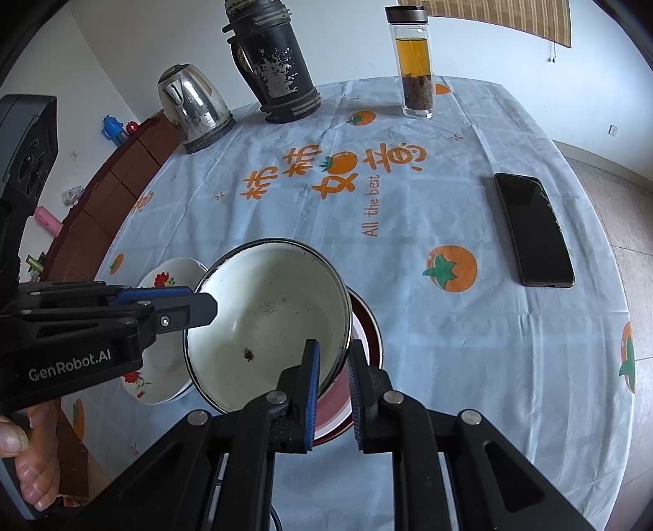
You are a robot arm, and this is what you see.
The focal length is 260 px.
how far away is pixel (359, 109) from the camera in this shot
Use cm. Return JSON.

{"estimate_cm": 45.1}

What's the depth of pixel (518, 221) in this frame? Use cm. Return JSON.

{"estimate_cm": 22.8}

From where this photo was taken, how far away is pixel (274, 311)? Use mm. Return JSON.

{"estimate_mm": 175}

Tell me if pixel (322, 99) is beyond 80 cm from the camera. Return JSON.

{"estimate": false}

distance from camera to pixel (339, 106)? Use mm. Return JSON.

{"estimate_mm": 479}

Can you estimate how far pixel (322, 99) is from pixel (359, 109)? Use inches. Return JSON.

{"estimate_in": 5.5}

